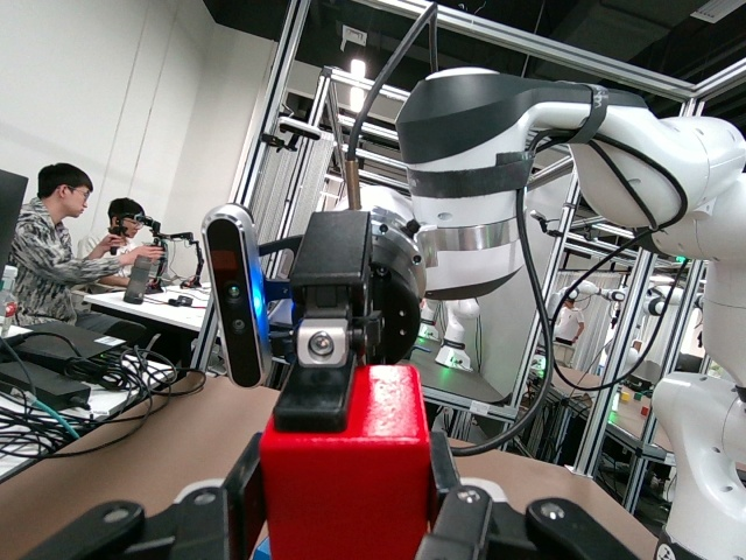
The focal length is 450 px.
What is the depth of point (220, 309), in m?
0.207
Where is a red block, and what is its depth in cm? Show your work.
Location: (345, 495)
Opposite edges: (261, 463), (429, 463)
Apparent size = 429 − 261 = 168 px
True size ≈ 4.8 cm
Depth = focal length × true size ÷ apparent size = 450 × 4.8 ÷ 168 = 12.9 cm
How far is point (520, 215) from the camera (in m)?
0.376
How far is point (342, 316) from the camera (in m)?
0.159
